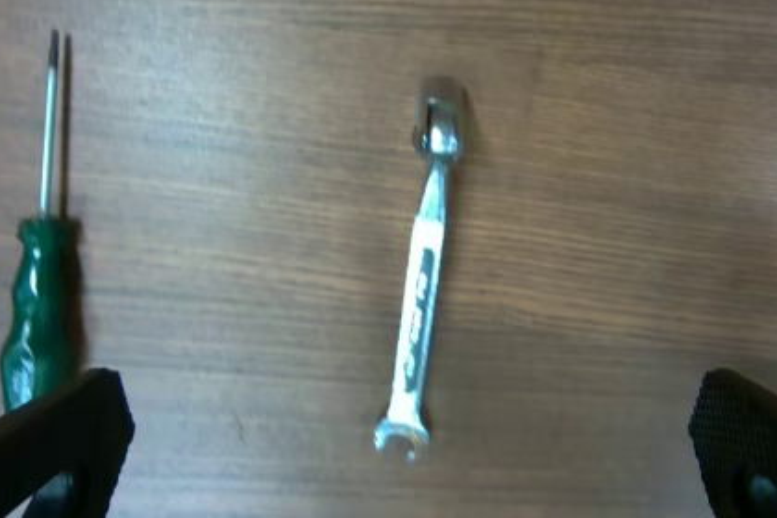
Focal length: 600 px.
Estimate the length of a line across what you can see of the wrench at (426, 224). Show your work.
Physical size ≈ 13.4 cm
Edge pixels: (401, 437), (444, 77)
Size in pixels = √((444 − 401)² + (437 − 77)²) = 363 px
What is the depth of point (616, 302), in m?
0.23
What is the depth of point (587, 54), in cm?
21.8
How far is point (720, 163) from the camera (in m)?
0.22
